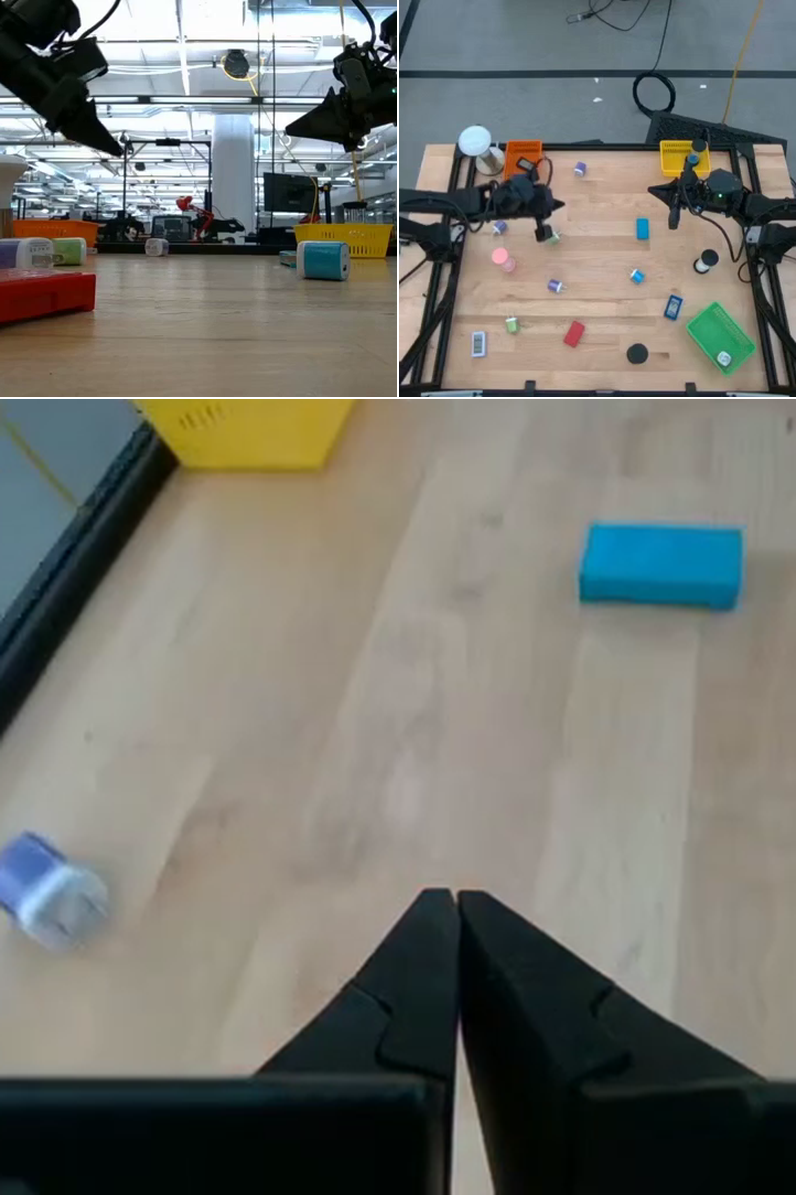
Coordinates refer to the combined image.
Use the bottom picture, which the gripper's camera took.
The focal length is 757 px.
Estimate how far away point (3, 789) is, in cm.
33.5
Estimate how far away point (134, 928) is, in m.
0.28
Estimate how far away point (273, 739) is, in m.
0.32
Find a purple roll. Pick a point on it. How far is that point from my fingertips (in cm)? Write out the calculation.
Where the fingertips would meet: at (450, 915), depth ~ 11.0 cm
Purple roll: at (45, 886), depth ~ 26.2 cm
Forward = object depth - fingertip depth = 26.2 - 11.0 = 15.2 cm
Right of the fingertips ~ -12.7 cm
Down from the fingertips ~ 1.7 cm
Straight-line distance = sqrt(forward**2 + right**2 + down**2) = sqrt(15.2**2 + (-12.7)**2 + 1.7**2) = 19.9 cm
